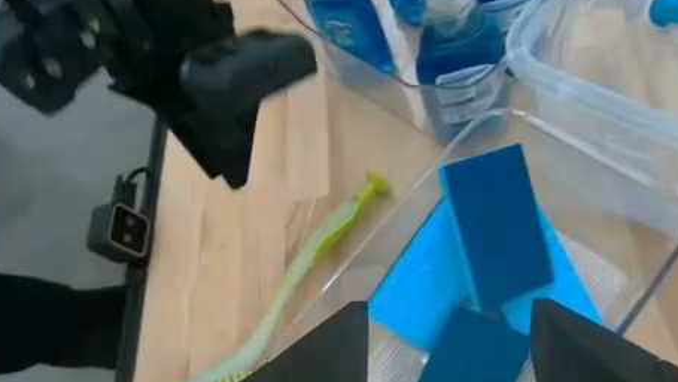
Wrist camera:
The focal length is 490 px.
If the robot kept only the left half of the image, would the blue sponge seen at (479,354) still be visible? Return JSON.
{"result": "no"}
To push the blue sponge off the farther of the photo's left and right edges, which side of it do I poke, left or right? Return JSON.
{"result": "right"}
